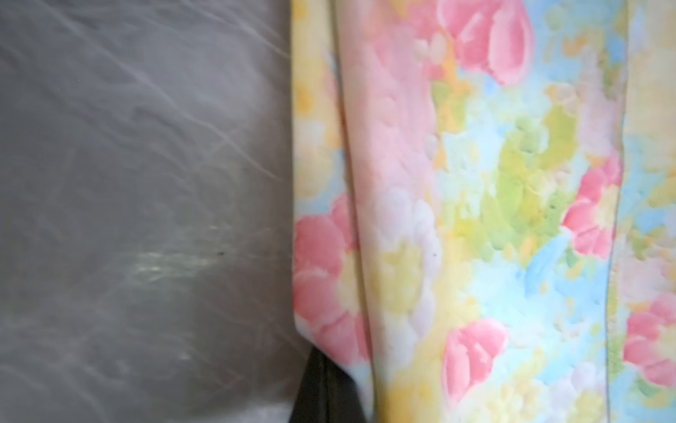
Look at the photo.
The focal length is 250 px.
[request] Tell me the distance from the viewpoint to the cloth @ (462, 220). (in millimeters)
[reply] 97mm
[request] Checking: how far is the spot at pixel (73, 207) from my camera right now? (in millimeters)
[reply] 71mm
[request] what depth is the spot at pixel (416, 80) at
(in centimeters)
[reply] 8.2cm
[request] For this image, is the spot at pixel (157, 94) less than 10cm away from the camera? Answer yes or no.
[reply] yes
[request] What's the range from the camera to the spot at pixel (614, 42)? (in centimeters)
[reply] 10.4cm
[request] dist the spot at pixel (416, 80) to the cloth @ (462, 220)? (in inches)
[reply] 2.0in
